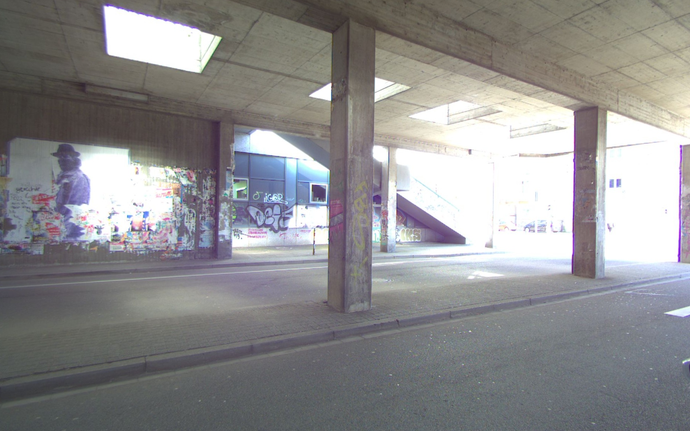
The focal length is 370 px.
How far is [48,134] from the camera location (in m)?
10.0

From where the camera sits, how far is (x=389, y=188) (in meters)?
16.0

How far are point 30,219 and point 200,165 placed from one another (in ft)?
15.2

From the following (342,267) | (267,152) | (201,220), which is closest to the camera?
(342,267)

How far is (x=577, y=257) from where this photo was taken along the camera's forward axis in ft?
30.1

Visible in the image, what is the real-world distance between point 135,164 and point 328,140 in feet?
27.1

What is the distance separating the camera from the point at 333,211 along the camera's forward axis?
17.8ft

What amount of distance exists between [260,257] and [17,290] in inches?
254

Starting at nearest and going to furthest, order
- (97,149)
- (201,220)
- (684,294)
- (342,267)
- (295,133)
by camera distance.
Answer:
(342,267)
(684,294)
(97,149)
(201,220)
(295,133)

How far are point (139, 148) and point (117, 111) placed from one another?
1145 mm

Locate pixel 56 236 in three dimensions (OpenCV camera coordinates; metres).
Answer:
(-7.98, 0.56, 10.15)

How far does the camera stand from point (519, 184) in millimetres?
53315

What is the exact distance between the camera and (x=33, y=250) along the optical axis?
9887mm

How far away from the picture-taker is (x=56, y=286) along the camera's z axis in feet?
23.9

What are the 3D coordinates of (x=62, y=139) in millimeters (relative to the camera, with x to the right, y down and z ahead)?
(-7851, -2037, 10205)

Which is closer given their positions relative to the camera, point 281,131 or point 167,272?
point 167,272

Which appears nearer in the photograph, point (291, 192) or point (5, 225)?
point (5, 225)

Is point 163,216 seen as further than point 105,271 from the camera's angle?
Yes

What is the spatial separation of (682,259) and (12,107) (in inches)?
834

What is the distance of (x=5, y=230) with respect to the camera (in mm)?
9563

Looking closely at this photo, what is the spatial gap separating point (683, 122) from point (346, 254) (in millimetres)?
13376

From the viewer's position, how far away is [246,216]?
16.4 metres

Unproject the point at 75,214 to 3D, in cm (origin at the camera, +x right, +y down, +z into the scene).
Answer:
(-762, -3, 1036)
